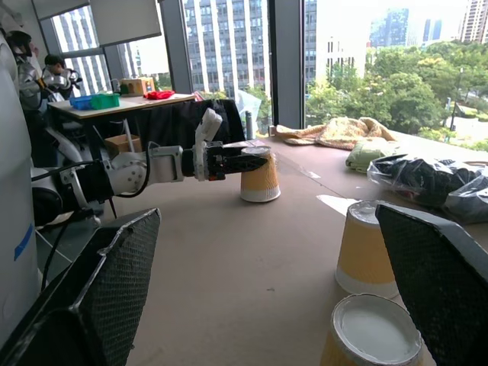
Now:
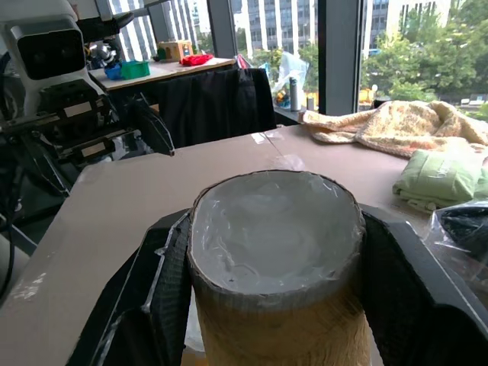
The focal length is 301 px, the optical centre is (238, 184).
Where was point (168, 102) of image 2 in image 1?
[151, 125]
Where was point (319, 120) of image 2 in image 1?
[288, 130]
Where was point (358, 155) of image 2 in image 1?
[319, 150]
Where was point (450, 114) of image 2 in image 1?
[374, 124]
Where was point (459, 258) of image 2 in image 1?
[385, 179]
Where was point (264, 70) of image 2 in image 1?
[232, 101]
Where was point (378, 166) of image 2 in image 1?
[334, 155]
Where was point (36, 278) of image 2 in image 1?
hidden
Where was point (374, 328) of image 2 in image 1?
on the gripper
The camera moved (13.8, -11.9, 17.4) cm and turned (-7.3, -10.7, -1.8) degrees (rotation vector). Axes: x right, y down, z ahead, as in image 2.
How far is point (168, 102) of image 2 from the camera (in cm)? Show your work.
In image 1: (151, 125)
Lens distortion: small
With the camera's turn undone = (151, 125) rotated by (7.3, 10.7, 1.8) degrees = (210, 85)
Shift in x = 210 - 168 = 42 px
Pixels from centre = 210 - 238 = -28 px
Depth = (focal length * move right - pixels from centre * move ahead) / shift = (301 * 13.8 - (-28) * 17.4) / 42 = (4153.8 - (-487.2)) / 42 = 4641 / 42 = 110.5 cm
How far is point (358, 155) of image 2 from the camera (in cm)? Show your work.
In image 1: (319, 150)
Lens distortion: small
With the camera's turn undone = (319, 150) rotated by (7.3, 10.7, 1.8) degrees = (388, 110)
Shift in y = 110 - 155 = -45 px
Pixels from centre = 110 - 184 = -74 px
Depth = (focal length * move down - pixels from centre * move ahead) / shift = (301 * (-11.9) - (-74) * 17.4) / (-45) = (-3581.9 - (-1287.6)) / (-45) = -2294.3 / (-45) = 51.0 cm
